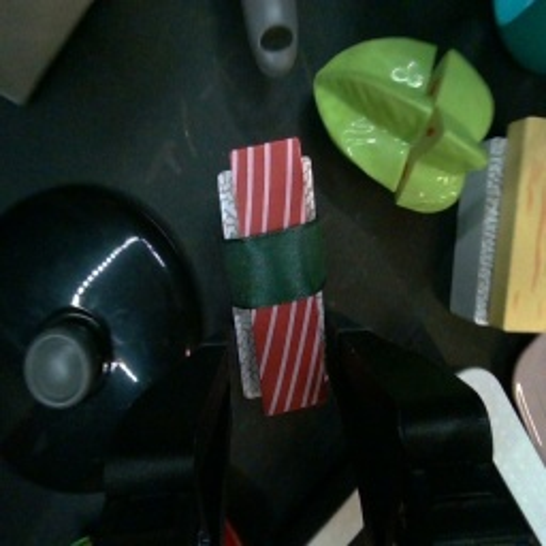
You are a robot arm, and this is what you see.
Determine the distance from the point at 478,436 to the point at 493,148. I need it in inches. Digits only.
4.5
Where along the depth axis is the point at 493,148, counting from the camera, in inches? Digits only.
5.8
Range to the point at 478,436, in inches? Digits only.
2.8
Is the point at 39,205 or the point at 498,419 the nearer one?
point at 39,205
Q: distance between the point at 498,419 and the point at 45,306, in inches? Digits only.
8.6
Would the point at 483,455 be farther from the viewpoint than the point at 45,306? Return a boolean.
False
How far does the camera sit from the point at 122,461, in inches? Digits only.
2.7
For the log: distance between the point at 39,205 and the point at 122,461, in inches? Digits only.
4.5
